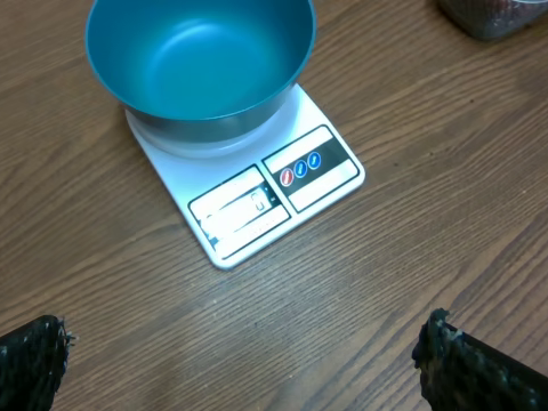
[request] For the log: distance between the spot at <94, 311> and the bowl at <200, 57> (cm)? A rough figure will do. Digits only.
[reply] 23
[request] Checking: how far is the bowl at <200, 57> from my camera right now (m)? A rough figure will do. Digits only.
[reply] 0.33
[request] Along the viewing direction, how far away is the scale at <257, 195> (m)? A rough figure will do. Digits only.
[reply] 0.31
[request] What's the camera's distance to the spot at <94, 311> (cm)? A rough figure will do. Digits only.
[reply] 29
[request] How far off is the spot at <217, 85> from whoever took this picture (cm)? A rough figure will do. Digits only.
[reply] 32
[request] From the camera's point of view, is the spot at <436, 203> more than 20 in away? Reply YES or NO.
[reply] NO.
